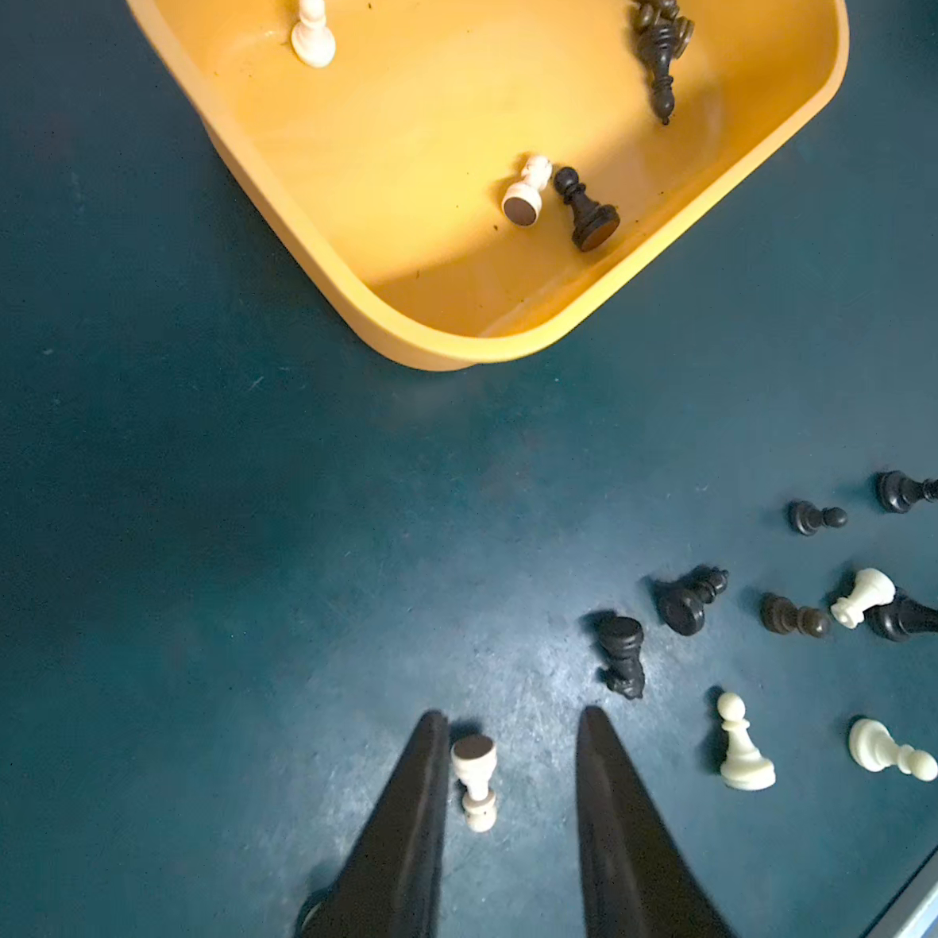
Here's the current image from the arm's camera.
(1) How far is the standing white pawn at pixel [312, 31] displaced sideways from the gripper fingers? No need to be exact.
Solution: 0.07 m to the left
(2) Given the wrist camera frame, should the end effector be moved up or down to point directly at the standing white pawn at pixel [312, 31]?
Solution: up
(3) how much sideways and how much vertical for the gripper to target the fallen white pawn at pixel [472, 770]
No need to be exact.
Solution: 0.01 m to the left, then 0.09 m down
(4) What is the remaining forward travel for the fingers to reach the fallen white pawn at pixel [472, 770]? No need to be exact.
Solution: 0.06 m
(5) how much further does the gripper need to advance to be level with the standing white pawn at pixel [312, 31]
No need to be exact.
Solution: 0.18 m
